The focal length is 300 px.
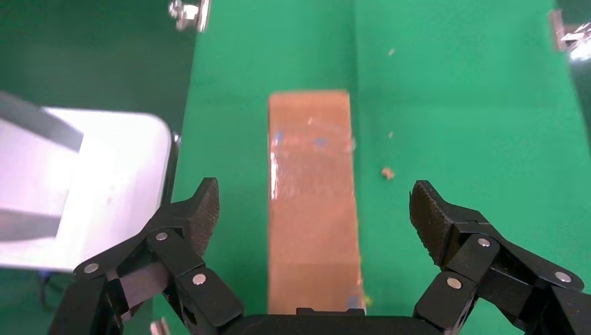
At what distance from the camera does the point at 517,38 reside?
0.471 m

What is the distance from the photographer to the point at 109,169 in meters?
0.466

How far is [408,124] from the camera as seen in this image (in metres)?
0.444

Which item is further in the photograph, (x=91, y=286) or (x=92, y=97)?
(x=92, y=97)

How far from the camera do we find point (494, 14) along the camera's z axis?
0.488 m

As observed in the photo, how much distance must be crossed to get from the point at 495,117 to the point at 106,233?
23.30 inches

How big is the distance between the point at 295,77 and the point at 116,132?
29.8 centimetres

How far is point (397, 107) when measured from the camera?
0.452 m

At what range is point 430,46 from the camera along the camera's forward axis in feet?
1.565

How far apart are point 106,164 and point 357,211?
1.278 ft

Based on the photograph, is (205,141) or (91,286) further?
(205,141)

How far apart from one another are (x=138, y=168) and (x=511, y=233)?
1.757 ft

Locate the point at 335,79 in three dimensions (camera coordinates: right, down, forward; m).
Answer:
(0.059, -0.143, 0.474)

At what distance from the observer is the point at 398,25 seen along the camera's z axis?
493 millimetres

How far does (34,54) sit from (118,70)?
0.572ft

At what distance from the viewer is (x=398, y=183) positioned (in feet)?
1.384

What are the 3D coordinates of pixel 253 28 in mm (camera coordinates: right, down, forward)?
(-75, -241, 512)

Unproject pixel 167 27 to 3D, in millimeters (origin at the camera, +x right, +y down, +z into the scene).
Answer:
(-230, -254, 535)

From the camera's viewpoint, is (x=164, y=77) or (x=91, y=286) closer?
(x=91, y=286)

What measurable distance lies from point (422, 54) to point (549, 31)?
20.2 centimetres

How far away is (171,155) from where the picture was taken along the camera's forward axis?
0.471 m
